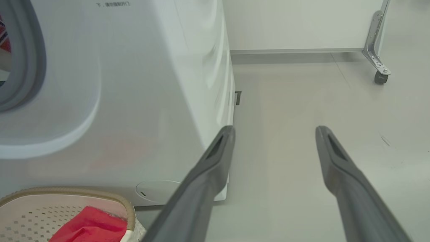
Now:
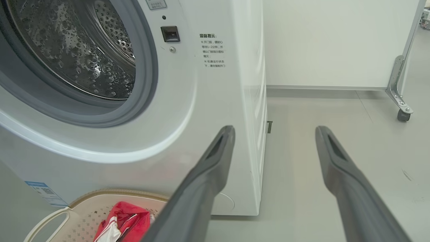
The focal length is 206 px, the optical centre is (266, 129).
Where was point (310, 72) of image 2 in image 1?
[280, 32]
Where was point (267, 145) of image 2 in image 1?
[235, 119]
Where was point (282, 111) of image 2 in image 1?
[250, 79]
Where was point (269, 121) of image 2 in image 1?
[238, 92]
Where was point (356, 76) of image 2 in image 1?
[330, 36]
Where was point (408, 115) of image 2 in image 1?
[385, 76]
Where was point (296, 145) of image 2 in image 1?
[267, 117]
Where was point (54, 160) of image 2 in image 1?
out of view
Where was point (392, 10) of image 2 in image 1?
out of view
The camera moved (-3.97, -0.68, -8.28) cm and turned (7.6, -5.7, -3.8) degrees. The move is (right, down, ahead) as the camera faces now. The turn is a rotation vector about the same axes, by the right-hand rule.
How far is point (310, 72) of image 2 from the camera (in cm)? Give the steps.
In image 1: (280, 32)
Lens distortion: small
With the camera's turn undone = (280, 32) rotated by (-7.6, 5.7, 3.8) degrees = (305, 64)
Disparity in y = 64 - 72 = -8 px, too small to triangulate
Depth by eye ≈ 94.5 cm
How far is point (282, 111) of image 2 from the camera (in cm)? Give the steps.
In image 1: (250, 79)
Lens distortion: small
With the camera's turn undone = (250, 79) rotated by (-7.6, 5.7, 3.8) degrees = (273, 107)
Disparity in x = 273 - 282 = -9 px, too small to triangulate
Depth by eye ≈ 98.3 cm
